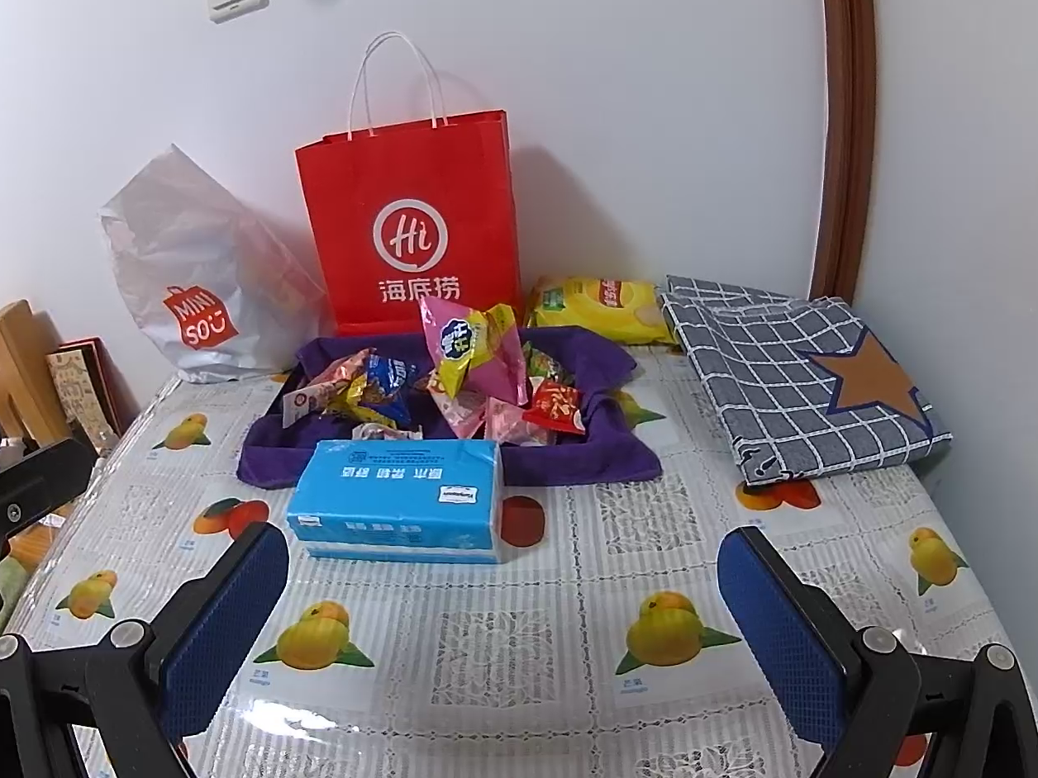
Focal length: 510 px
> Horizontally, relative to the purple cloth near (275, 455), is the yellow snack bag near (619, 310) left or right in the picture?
Right
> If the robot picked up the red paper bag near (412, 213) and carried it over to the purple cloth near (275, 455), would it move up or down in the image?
Down
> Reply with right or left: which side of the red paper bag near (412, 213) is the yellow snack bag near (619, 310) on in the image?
Right
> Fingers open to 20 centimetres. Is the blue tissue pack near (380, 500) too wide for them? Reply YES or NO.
NO
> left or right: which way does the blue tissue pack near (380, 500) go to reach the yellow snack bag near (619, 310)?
Right
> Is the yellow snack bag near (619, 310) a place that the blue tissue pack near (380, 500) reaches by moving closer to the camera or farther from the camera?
Farther
